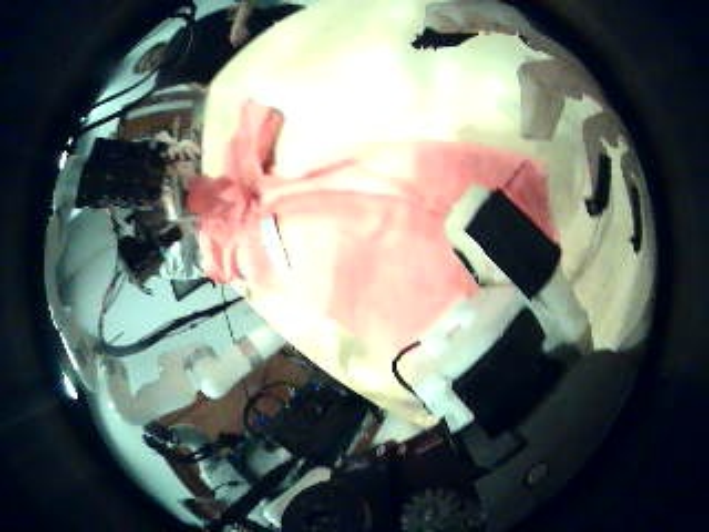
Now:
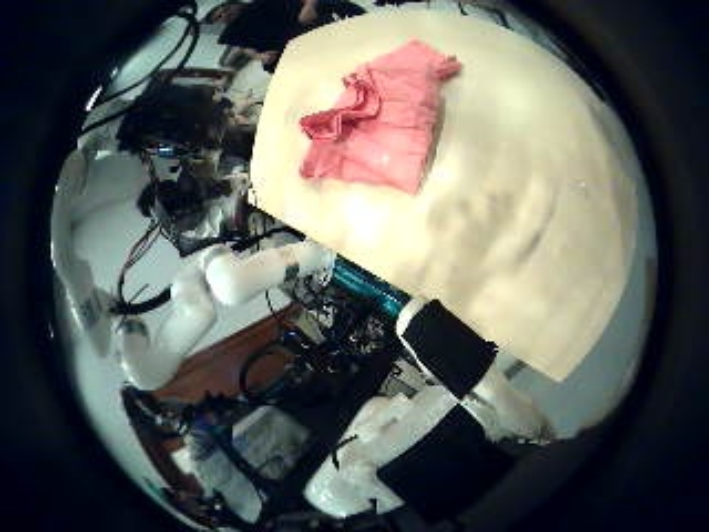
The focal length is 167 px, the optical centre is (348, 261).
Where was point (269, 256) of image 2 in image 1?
[234, 356]
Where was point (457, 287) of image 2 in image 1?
[389, 400]
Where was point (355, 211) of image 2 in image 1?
[293, 323]
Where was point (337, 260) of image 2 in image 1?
hidden
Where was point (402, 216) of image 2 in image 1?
[330, 343]
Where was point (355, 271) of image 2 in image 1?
hidden
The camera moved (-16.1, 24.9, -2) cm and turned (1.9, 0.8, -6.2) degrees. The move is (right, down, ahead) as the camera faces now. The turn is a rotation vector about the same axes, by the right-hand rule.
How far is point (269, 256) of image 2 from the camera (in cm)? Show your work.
Same point in image 1: (234, 356)
Lens distortion: too large to triangulate
Depth ≈ 36.8 cm
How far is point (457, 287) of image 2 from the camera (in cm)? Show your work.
Same point in image 1: (389, 400)
Lens distortion: too large to triangulate
Depth ≈ 28.3 cm
